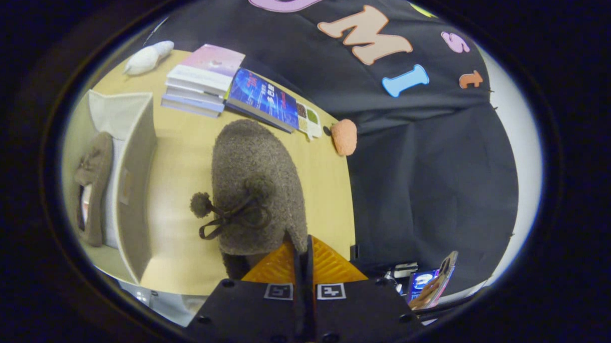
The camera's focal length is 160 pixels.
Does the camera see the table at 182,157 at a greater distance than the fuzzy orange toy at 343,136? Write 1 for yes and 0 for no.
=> 0
